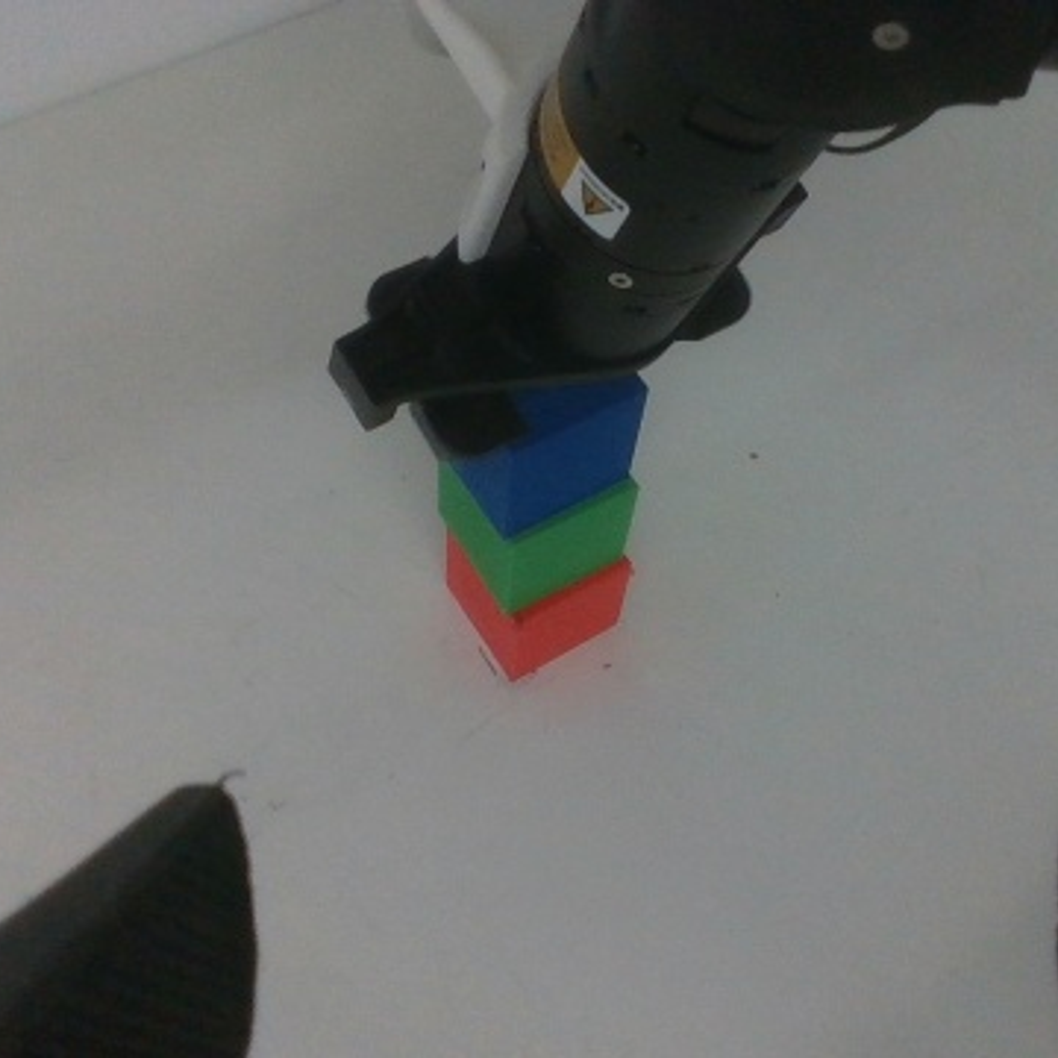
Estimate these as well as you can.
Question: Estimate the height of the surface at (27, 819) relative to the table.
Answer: Approx. 0.0 centimetres.

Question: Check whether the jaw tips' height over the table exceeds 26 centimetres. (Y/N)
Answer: Y.

